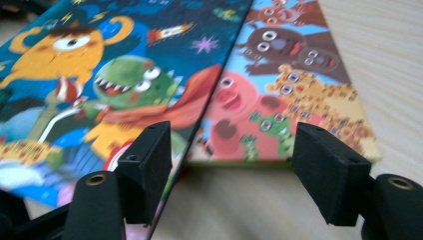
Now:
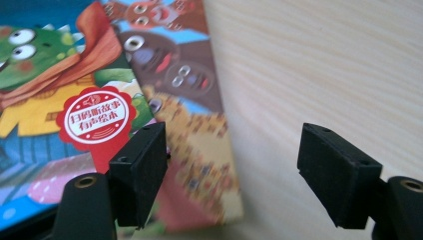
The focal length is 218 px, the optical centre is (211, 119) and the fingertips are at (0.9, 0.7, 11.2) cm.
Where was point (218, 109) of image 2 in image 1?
[347, 81]
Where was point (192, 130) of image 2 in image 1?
[327, 95]
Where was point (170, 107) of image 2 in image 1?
[306, 78]
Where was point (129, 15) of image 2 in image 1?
[261, 16]
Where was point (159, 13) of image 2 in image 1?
[284, 14]
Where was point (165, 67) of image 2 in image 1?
[297, 51]
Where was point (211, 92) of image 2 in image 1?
[338, 69]
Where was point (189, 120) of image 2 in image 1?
[323, 88]
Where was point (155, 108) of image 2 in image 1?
[294, 79]
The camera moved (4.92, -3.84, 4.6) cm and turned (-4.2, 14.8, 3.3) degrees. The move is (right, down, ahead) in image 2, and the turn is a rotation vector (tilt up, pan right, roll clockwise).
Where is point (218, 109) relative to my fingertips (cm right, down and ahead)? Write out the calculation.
Same point in image 1: (347, 81)
Lens distortion: small
Without the rotation = (347, 81) rotated by (4.2, -14.8, -3.3) degrees = (277, 64)
Parallax in x = 277 - 218 = 59 px
Pixels from centre = 277 - 211 = 66 px
Depth = (focal length * move right - pixels from centre * move ahead) / parallax = (218 * 4.92 - 66 * 4.6) / 59 = (1072.56 - 303.6) / 59 = 768.96 / 59 = 13.0 cm
Right of the camera = (x - centre x) * depth / focal length = (218 - 211) * 13.0 / 218 = 0.4 cm
Down from the camera = (y - centre y) * depth / focal length = (109 - 119) * 13.0 / 218 = -0.6 cm
From the fingertips = (right, down, depth) - fingertips = (0.4, -0.6, 13.0) - (0.9, 0.7, 11.2) = (-0.5, -1.3, 1.8) cm
Would the fingertips close on that exact spot? no
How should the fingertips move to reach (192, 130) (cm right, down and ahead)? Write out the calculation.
Same point in image 1: (327, 95)
Lens distortion: small
Without the rotation = (327, 95) rotated by (4.2, -14.8, -3.3) degrees = (261, 77)
Parallax in x = 261 - 192 = 69 px
Pixels from centre = 261 - 211 = 50 px
Depth = (focal length * move right - pixels from centre * move ahead) / parallax = (218 * 4.92 - 50 * 4.6) / 69 = (1072.56 - 230) / 69 = 842.56 / 69 = 12.2 cm
Right of the camera = (x - centre x) * depth / focal length = (192 - 211) * 12.2 / 218 = -1.1 cm
Down from the camera = (y - centre y) * depth / focal length = (130 - 119) * 12.2 / 218 = 0.6 cm
From the fingertips = (right, down, depth) - fingertips = (-1.1, 0.6, 12.2) - (0.9, 0.7, 11.2) = (-2.0, -0.1, 1.0) cm
Would the fingertips close on that exact spot? maybe
